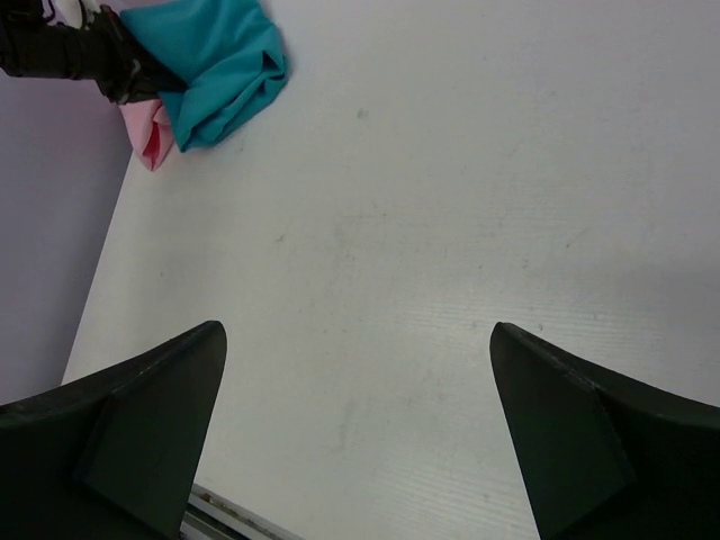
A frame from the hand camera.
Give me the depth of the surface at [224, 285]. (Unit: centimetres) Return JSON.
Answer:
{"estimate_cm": 54.5}
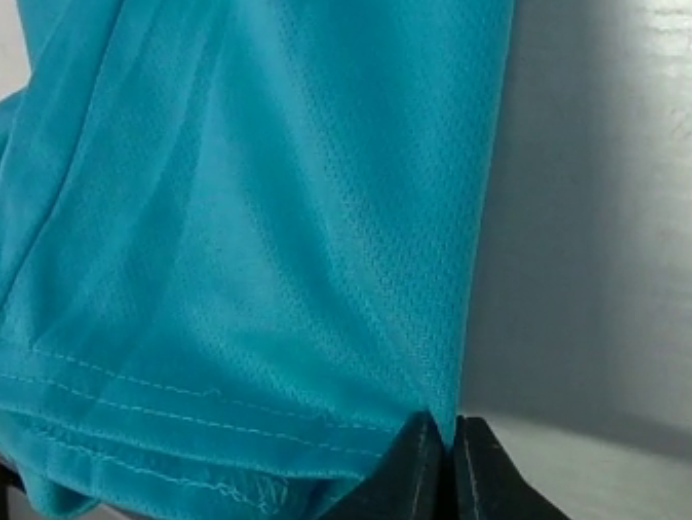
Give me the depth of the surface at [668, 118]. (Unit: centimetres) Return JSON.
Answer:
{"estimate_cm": 15.3}
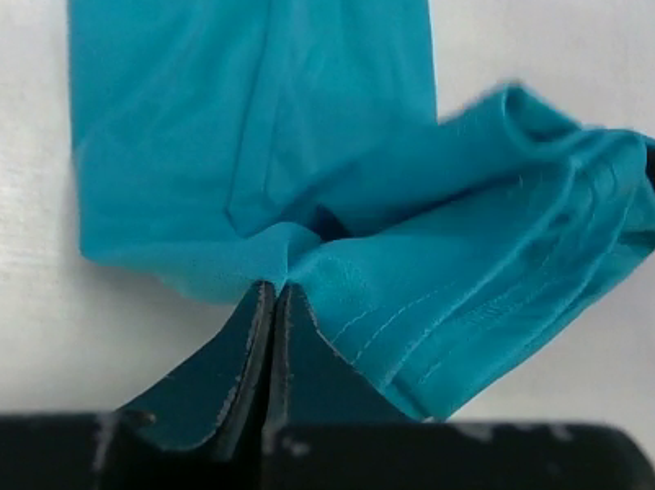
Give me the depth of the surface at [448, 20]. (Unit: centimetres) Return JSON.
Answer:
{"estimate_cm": 39.0}
